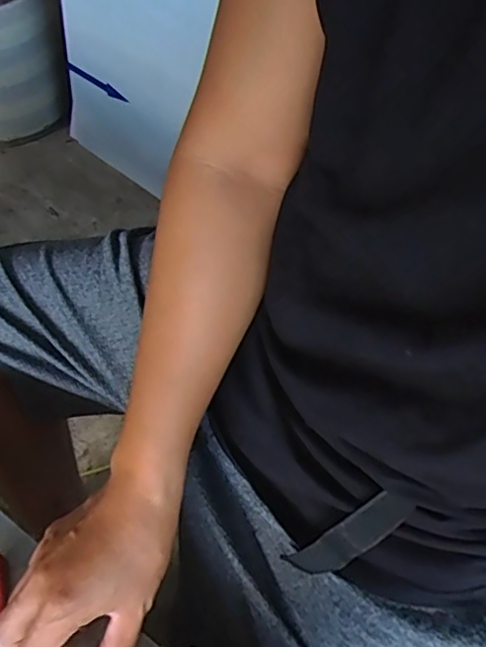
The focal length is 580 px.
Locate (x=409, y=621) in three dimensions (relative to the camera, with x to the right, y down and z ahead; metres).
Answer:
(0.112, 0.202, 0.431)

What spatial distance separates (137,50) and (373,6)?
1.386 metres

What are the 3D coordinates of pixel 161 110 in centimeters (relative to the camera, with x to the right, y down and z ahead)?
(-23.0, -60.4, 156.5)

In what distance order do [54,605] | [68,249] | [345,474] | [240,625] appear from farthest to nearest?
[68,249] → [240,625] → [345,474] → [54,605]

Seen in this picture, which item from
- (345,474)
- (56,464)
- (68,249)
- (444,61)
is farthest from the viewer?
(56,464)

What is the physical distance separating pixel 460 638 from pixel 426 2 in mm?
406

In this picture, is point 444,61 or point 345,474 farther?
point 345,474

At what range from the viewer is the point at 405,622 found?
430mm

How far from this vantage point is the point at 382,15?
23.5 cm

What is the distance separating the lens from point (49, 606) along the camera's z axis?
374 mm

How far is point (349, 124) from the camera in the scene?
0.947ft

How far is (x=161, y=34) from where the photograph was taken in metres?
1.449

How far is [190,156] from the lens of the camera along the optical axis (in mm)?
374

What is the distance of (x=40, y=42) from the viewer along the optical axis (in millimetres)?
1450

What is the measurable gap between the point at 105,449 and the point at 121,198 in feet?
2.280

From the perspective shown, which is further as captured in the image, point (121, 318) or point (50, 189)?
point (50, 189)

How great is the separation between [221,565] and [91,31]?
132.2cm

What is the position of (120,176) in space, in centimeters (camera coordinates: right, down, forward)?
(-35.7, -42.7, 161.2)

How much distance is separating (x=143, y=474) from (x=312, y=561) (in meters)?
0.138

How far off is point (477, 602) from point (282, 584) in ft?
0.450

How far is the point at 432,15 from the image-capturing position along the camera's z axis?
0.719ft

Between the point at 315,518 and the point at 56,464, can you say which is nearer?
the point at 315,518

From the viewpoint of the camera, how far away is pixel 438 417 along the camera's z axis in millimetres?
305
